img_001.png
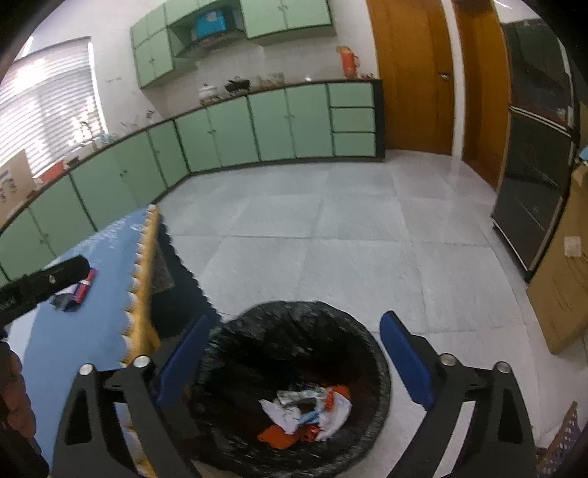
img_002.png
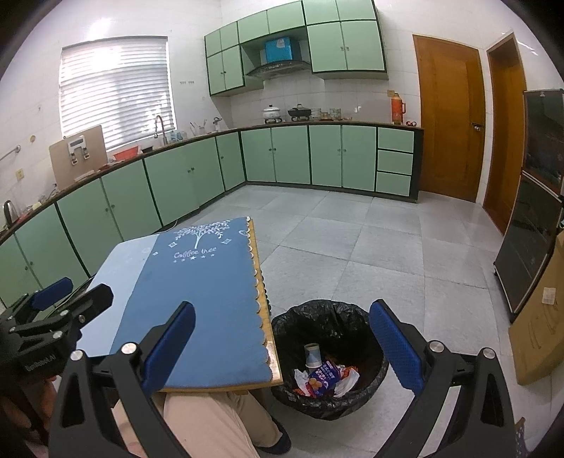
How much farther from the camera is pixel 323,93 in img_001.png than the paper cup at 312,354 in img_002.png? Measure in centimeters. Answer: 93.5 cm
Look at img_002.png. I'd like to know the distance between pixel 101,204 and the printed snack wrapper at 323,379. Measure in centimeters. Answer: 185.9 cm
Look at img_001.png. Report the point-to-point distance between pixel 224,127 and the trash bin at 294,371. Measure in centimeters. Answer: 223.8 cm
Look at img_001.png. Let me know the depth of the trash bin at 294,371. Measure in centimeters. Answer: 47.0 cm
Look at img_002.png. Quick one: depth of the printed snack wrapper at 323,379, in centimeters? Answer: 57.5 cm
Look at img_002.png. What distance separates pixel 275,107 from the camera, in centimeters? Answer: 239.0 cm
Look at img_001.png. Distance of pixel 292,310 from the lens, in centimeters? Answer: 43.8 cm
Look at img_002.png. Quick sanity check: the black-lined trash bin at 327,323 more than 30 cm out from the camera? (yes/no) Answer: yes
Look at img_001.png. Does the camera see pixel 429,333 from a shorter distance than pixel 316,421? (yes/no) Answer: no
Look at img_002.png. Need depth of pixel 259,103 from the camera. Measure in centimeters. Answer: 271.0 cm
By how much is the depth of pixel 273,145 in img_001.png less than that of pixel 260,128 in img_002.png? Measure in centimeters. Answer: 36.8 cm
